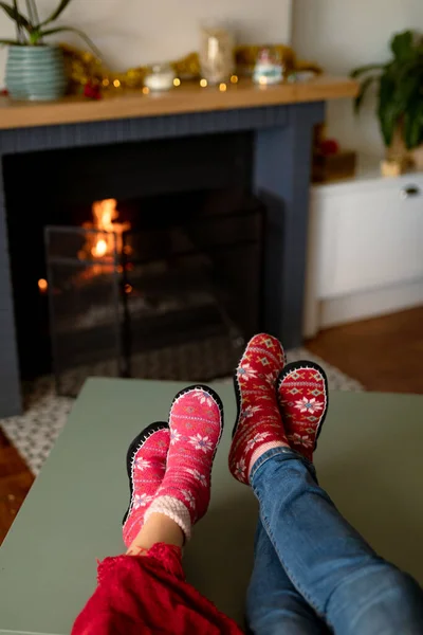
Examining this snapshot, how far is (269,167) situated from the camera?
258 centimetres

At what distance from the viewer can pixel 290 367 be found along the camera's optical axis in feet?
4.91

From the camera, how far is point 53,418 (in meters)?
2.27

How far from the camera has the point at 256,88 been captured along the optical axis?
229 cm

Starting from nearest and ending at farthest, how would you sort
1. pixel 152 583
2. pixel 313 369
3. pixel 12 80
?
pixel 152 583
pixel 313 369
pixel 12 80

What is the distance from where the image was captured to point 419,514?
1.32 meters

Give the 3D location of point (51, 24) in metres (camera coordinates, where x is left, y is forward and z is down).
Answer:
(0.45, 2.13, -0.82)

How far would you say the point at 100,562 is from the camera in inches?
45.5

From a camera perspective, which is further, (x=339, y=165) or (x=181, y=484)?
(x=339, y=165)

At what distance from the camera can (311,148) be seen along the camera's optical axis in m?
2.50

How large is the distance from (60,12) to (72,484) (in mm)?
1316

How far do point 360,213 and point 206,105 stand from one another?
758mm

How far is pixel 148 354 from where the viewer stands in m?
2.48

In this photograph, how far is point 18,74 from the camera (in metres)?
2.03

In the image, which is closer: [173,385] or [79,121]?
[173,385]

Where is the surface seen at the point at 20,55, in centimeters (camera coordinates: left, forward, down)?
(51, 201, -69)

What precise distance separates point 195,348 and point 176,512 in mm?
1377

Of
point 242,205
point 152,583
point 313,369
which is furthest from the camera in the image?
point 242,205

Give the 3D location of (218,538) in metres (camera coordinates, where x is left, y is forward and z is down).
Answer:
(-0.01, 1.28, 0.37)

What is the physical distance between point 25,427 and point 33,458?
18 cm

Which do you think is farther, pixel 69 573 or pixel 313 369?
pixel 313 369

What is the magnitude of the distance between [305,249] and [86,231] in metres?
0.81

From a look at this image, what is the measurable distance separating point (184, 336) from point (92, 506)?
1.21 meters
